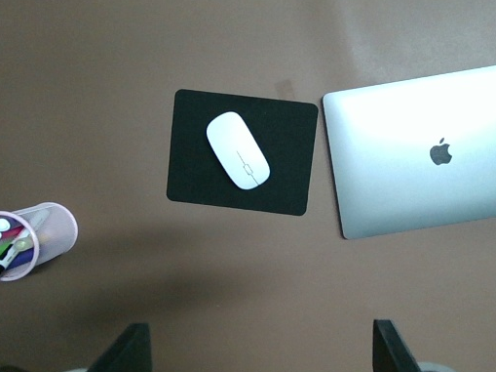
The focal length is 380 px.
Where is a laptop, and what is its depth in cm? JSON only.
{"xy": [445, 148], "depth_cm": 52.8}
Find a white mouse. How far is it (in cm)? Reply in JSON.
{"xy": [240, 155], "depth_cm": 52.2}
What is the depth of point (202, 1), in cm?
52.3
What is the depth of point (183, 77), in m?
0.534
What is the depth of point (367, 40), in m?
0.522
